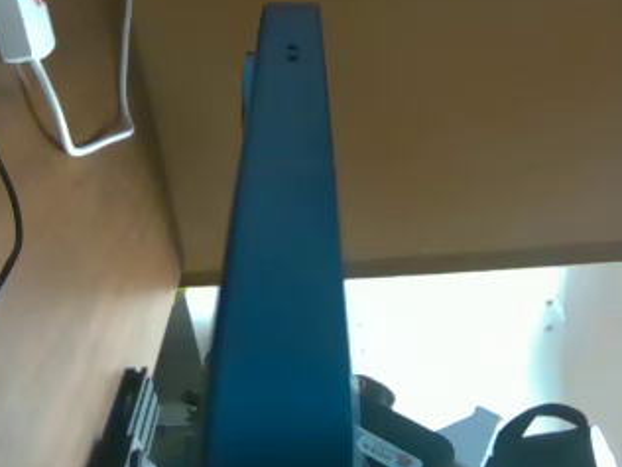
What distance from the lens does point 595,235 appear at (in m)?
0.94

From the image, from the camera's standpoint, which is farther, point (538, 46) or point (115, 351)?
point (538, 46)

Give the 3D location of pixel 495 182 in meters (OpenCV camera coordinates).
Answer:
(0.259, -0.073, 0.910)

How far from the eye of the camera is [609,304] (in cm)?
281.9

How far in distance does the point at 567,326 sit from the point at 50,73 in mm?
2741

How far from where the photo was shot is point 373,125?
875mm

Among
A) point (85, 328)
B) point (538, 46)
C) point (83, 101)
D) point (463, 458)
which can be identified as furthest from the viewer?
point (538, 46)

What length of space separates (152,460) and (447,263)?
0.52m

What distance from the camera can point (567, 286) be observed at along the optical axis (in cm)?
279.0

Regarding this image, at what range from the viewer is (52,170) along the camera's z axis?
0.54 m

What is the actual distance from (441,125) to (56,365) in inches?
23.13

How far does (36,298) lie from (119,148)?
27.6 cm

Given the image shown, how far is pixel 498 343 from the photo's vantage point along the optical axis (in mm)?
2898

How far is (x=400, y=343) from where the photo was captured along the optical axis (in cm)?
288.8

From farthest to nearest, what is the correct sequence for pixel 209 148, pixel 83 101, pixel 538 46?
pixel 209 148 → pixel 538 46 → pixel 83 101

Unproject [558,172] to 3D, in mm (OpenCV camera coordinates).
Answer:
(345, -86, 901)

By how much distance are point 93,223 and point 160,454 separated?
0.25 m

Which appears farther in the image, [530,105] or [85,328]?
[530,105]

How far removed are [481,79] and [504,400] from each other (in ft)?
8.14

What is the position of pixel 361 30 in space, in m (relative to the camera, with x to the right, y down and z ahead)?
(0.064, -0.262, 0.820)

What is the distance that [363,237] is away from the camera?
3.134ft

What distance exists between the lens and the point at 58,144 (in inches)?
21.64

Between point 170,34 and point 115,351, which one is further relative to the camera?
point 170,34
